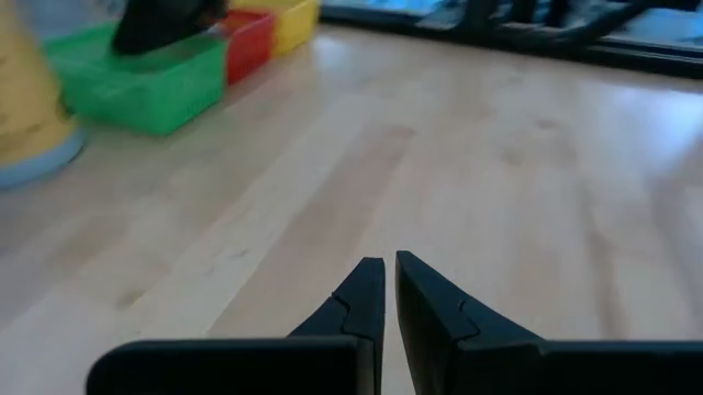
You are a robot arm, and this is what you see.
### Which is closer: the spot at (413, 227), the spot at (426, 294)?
the spot at (426, 294)

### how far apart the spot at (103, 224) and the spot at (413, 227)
about 207mm

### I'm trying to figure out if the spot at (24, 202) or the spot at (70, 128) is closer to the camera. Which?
the spot at (24, 202)

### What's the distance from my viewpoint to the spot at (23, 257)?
about 211mm

